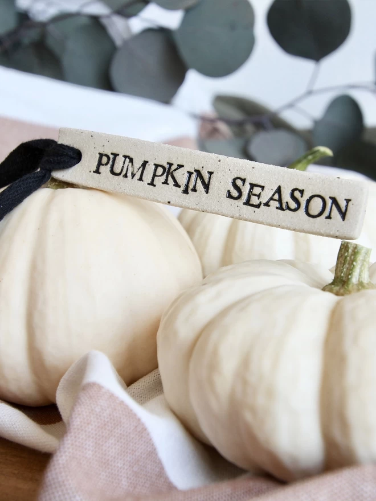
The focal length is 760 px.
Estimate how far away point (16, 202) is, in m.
0.23
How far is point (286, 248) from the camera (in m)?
0.25
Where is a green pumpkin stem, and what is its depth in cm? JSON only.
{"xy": [310, 157], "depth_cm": 26.3}
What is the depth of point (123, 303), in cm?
21.7
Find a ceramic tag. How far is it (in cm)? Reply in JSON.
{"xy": [216, 183], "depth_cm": 21.5}
